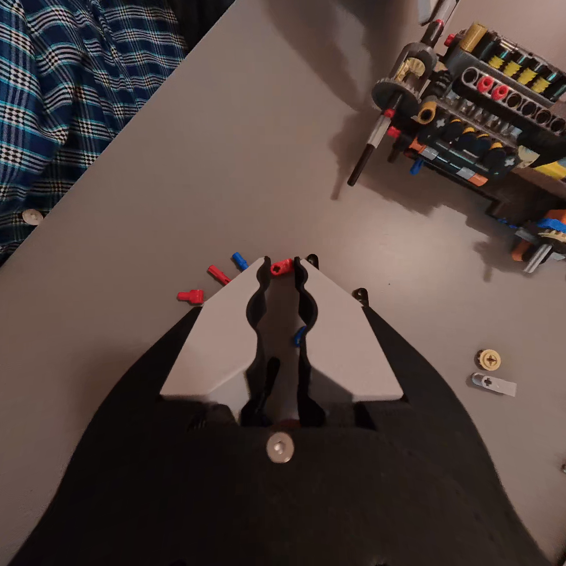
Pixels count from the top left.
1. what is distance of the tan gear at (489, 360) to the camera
0.150 m
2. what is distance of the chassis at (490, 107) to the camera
0.125 m
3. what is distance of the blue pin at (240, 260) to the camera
0.150 m
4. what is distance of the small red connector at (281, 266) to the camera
0.149 m
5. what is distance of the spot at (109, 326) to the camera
0.150 m
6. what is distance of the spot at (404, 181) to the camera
0.162 m
